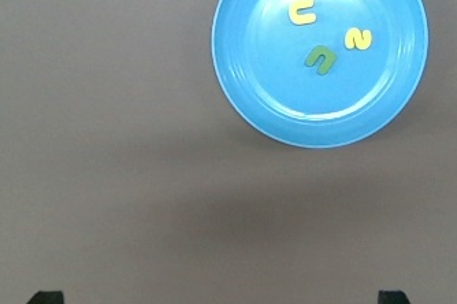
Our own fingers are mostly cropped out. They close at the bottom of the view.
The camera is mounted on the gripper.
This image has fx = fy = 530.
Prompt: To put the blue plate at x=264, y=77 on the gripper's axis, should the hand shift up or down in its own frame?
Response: Up

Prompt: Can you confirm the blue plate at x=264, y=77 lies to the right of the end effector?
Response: Yes

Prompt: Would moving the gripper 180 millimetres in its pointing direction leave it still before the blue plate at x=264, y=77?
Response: Yes

